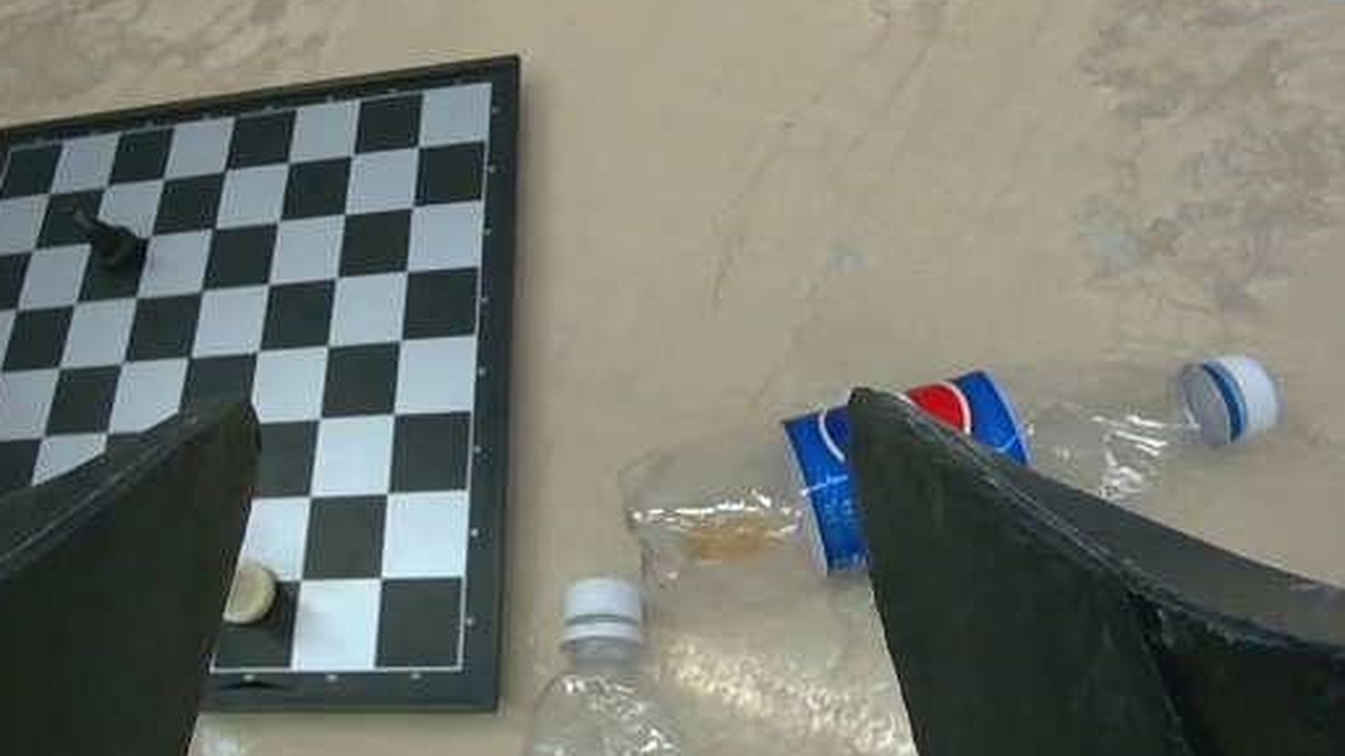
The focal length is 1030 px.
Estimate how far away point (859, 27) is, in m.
0.52
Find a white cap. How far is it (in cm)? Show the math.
Location: (605, 610)
Edge pixels: (566, 610), (642, 610)
Size in pixels = 642 - 566 = 76 px
Physical size ≈ 2.9 cm
Distance from the camera = focal length * physical size / size in pixels = 1030 * 2.9 / 76 = 39.3 cm
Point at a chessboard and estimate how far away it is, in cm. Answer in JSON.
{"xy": [328, 226], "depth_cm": 50.7}
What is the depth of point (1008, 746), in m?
0.10
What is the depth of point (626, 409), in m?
0.45
